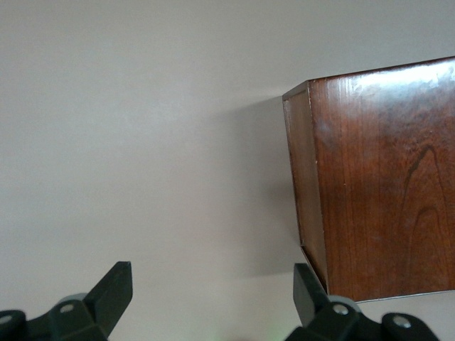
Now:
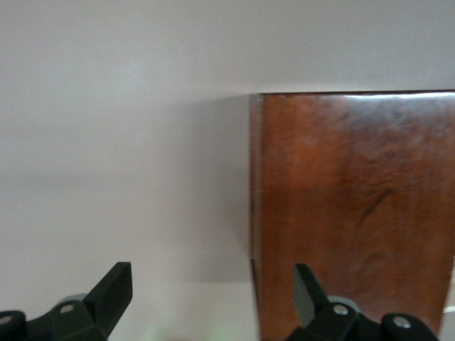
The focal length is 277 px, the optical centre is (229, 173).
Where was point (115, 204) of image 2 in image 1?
[171, 211]
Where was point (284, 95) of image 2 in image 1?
[329, 78]
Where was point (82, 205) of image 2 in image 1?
[142, 215]
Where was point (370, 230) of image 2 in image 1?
[418, 185]
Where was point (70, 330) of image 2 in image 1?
on the gripper
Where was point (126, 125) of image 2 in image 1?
[176, 137]
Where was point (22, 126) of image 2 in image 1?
[86, 150]
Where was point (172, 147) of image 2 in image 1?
[218, 151]
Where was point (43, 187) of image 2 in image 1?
[106, 203]
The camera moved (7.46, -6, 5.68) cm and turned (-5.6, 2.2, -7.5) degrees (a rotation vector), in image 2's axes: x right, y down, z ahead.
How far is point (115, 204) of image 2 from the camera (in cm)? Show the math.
Match in image 1: (171, 211)
Lens distortion: small
Without the rotation = (171, 211) rotated by (5.6, -2.2, 7.5) degrees = (158, 175)
Shift in x = 158 - 115 = 43 px
Pixels from centre = 158 - 229 = -71 px
Depth = (focal length * move right - pixels from centre * move ahead) / shift = (277 * 7.46 - (-71) * 5.68) / 43 = (2066.42 - (-403.28)) / 43 = 2469.7 / 43 = 57.4 cm
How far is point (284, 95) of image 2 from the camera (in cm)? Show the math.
Match in image 1: (329, 78)
Lens distortion: small
Without the rotation = (329, 78) rotated by (5.6, -2.2, 7.5) degrees = (334, 62)
Shift in x = 334 - 284 = 50 px
Pixels from centre = 334 - 229 = 105 px
Depth = (focal length * move right - pixels from centre * move ahead) / shift = (277 * 7.46 - 105 * 5.68) / 50 = (2066.42 - 596.4) / 50 = 1470.02 / 50 = 29.4 cm
